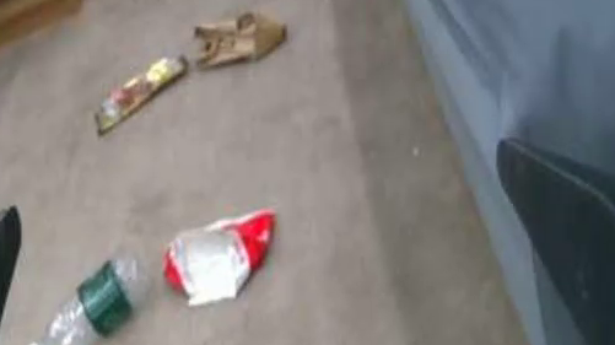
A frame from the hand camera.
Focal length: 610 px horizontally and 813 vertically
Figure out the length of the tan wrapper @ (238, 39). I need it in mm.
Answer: I'd put the tan wrapper @ (238, 39) at 173 millimeters.
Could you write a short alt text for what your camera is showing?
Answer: A blurry view of a few pieces of litter scattered on a grayish-brown surface.
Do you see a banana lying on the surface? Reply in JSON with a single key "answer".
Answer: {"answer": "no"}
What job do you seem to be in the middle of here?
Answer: I seem to be picking up or sorting pieces of trash.
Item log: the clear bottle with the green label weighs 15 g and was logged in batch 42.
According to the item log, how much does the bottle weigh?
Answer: The bottle weighs 15 g.
